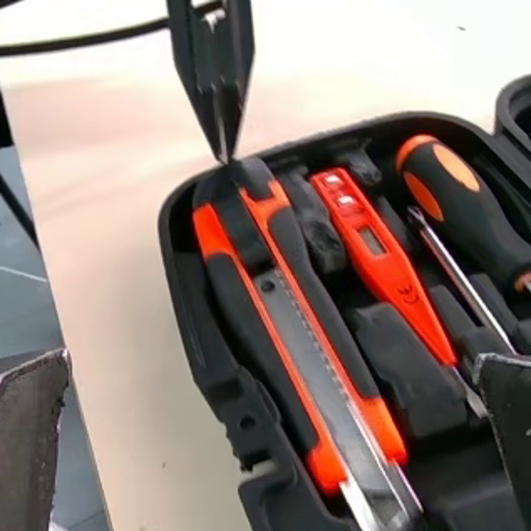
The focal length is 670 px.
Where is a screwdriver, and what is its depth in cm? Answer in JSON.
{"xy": [444, 186], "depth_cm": 25.7}
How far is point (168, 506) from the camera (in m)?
0.22
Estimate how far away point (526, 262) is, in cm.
23.1
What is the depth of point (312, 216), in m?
0.26
